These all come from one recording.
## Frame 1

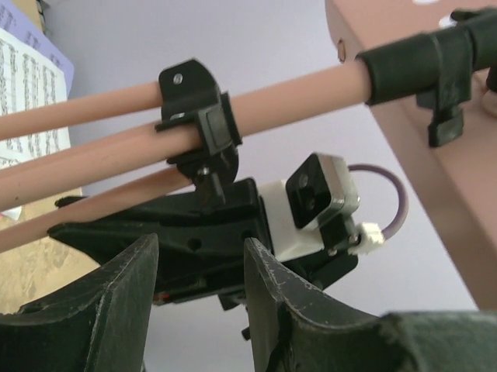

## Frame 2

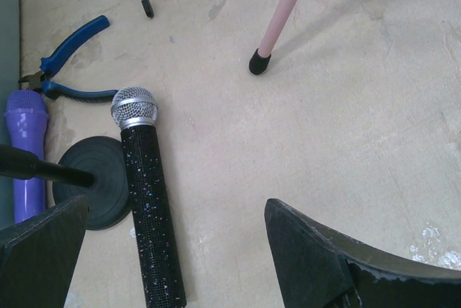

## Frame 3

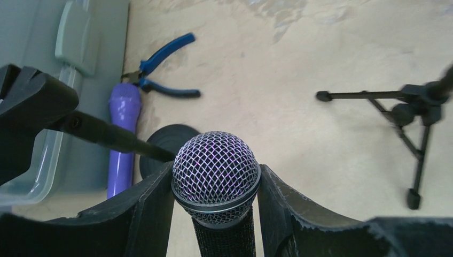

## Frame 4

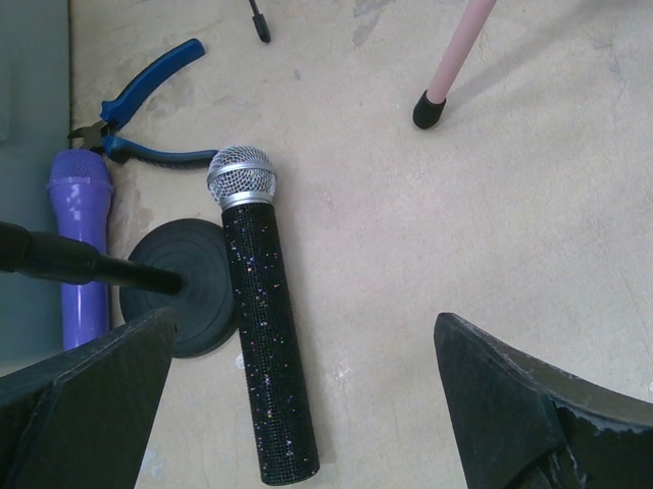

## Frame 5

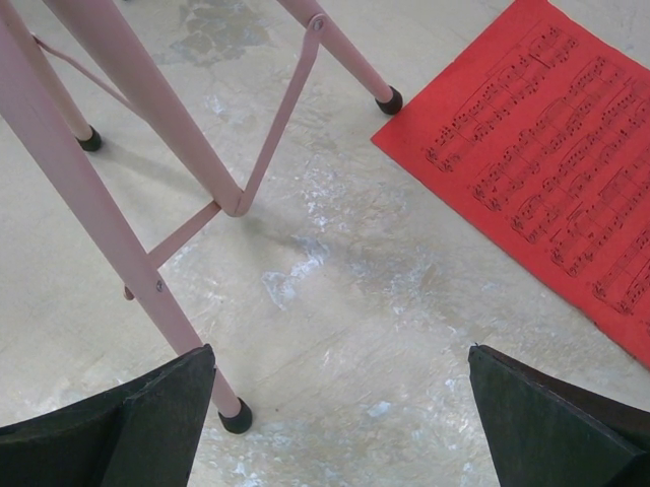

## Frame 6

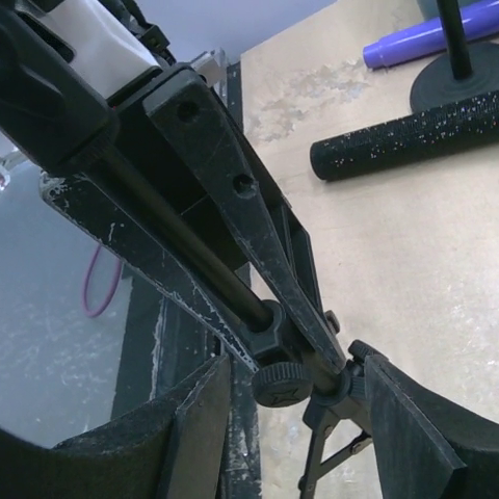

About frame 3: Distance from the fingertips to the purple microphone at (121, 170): 24.0 cm.
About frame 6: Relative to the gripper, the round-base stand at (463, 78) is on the right.
